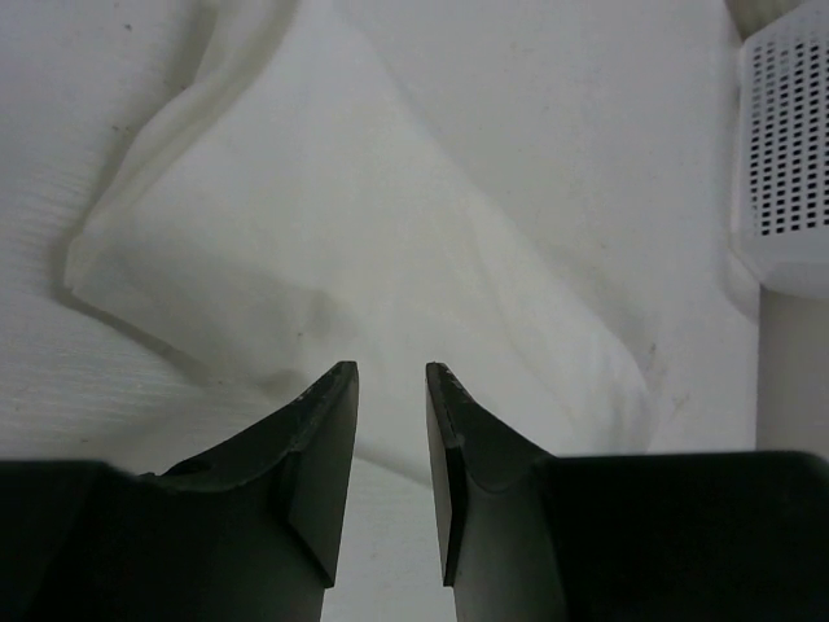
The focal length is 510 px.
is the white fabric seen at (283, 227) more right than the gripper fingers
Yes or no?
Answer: No.
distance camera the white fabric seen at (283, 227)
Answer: Roughly 0.157 m.
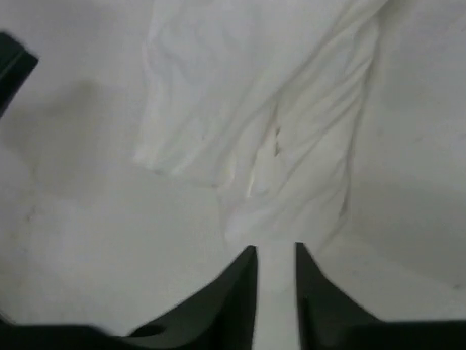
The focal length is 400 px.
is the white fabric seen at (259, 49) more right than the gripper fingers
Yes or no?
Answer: No.
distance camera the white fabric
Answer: Roughly 0.229 m.
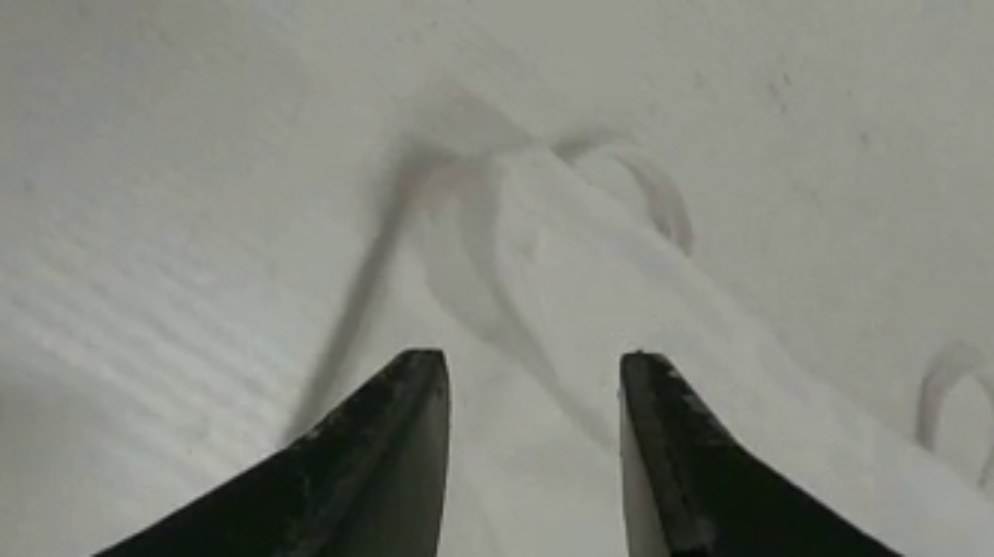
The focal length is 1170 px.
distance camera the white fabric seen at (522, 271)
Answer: Roughly 0.275 m.
